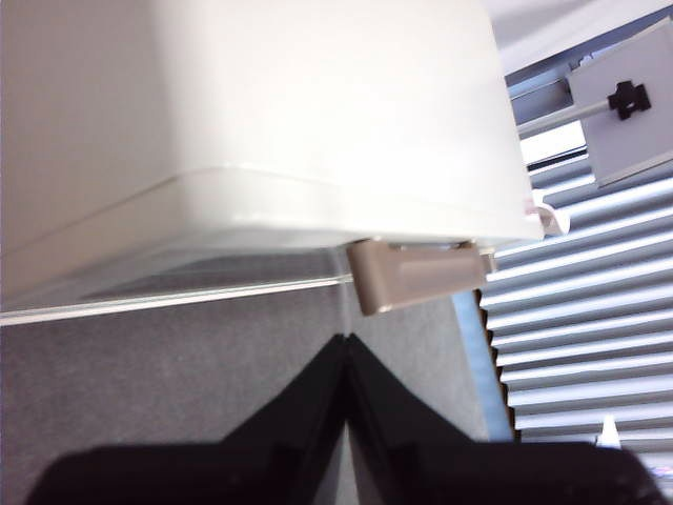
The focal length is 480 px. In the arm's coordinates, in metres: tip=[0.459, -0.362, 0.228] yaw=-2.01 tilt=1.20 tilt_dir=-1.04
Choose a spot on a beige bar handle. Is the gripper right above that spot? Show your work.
Beige bar handle: at (415, 277)
Going straight down, the gripper lands at: (3, 439)
Offset right in the picture ≈ 0.056 m
Offset up in the picture ≈ 0.051 m
Picture right, in the arm's axes = (cos(yaw), sin(yaw)) = (cos(-2.01), sin(-2.01)) = (-0.425, -0.905)
Picture up, in the arm's axes = (-sin(yaw), cos(yaw)) = (0.905, -0.425)
Move = offset right × picture right + offset up × picture up = 0.056 × (-0.425, -0.905) + 0.051 × (0.905, -0.425) = (0.022, -0.072) m
Target = tip + move = (0.459, -0.362) + (0.022, -0.072) = (0.481, -0.434) m
Distance to move = √(0.022² + (-0.072)²) = 0.075 m
Lined up (within 0.02 m)? 0.075 ≥ 0.02, so no
